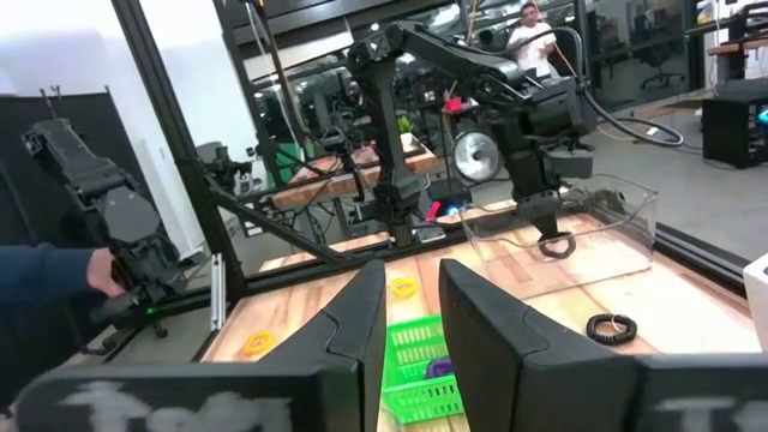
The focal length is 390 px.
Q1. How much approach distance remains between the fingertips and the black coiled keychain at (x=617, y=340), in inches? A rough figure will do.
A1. 10 in.

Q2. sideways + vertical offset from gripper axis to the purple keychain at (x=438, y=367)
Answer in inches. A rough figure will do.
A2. You'd move 2 in to the right and 10 in down.

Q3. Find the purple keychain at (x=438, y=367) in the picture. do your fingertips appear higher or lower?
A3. The fingertips are higher in the picture.

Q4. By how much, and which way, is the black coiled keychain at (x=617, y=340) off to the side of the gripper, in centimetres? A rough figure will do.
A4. 25 cm to the right, more or less.

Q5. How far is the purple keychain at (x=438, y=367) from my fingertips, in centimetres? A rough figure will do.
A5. 36 cm away.

